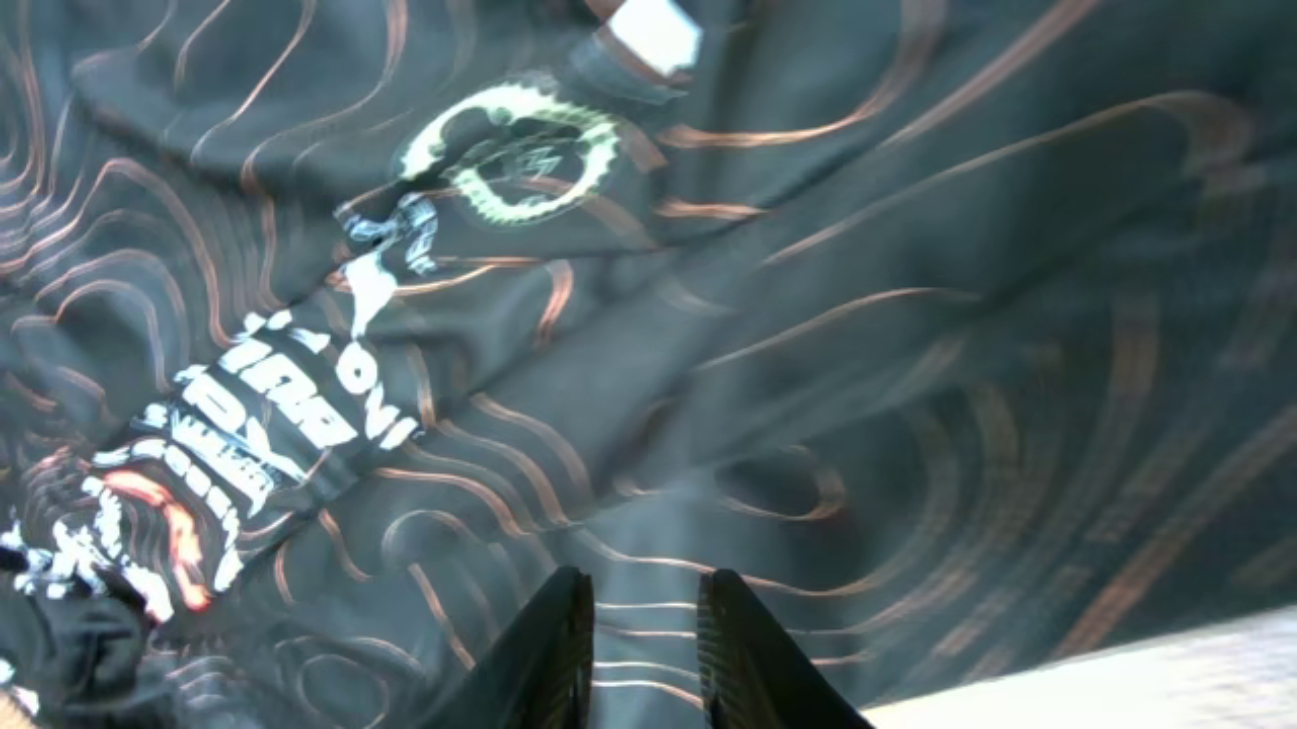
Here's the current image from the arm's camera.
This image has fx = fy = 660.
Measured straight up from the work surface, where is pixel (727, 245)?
0.000 meters
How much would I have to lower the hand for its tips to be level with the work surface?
0.052 meters
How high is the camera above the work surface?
0.119 meters
